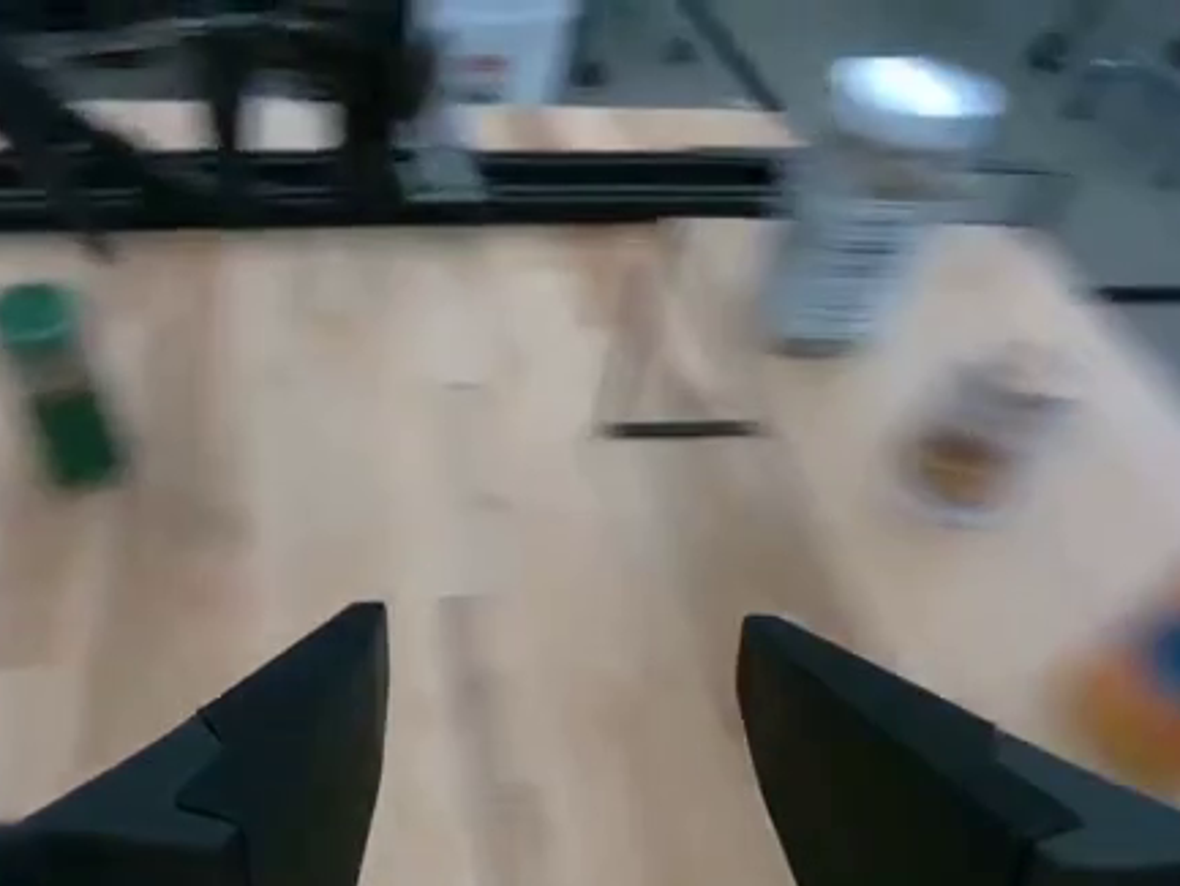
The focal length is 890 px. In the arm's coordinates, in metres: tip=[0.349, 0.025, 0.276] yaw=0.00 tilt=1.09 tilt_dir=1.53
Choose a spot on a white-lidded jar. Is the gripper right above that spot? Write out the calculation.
White-lidded jar: at (865, 203)
Spot straight below the gripper: below the image
Offset right in the image ≈ 0.130 m
Offset up in the image ≈ 0.233 m
Image right, in the arm's axes = (cos(yaw), sin(yaw)) = (cos(0.00), sin(0.00)) = (1.000, 0.000)
Image up, in the arm's axes = (-sin(yaw), cos(yaw)) = (0.000, 1.000)
Move = offset right × image right + offset up × image up = 0.130 × (1.000, 0.000) + 0.233 × (0.000, 1.000) = (0.130, 0.233) m
Target = tip + move = (0.349, 0.025) + (0.130, 0.233) = (0.479, 0.258) m
Length of the move = √(0.130² + 0.233²) = 0.267 m
Lined up (within 0.02 m)? 0.267 ≥ 0.02, so no
